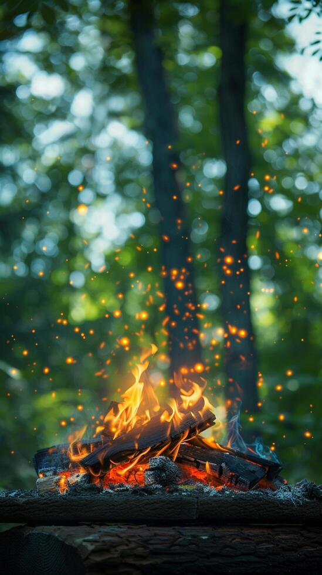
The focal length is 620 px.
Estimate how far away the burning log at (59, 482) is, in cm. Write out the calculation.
Edges: (36, 484), (90, 480)
Actual size ≈ 36.9 cm
Apparent size = √((90 − 36)² + (484 − 480)²) = 54 px
Depth = focal length × actual size / apparent size = 620 × 36.9 / 54 = 423.7 cm
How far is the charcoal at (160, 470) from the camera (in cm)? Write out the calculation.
Edges: (144, 472), (180, 472)
Actual size ≈ 23.9 cm
Apparent size = 180 − 144 = 36 px
Depth = focal length × actual size / apparent size = 620 × 23.9 / 36 = 411.6 cm
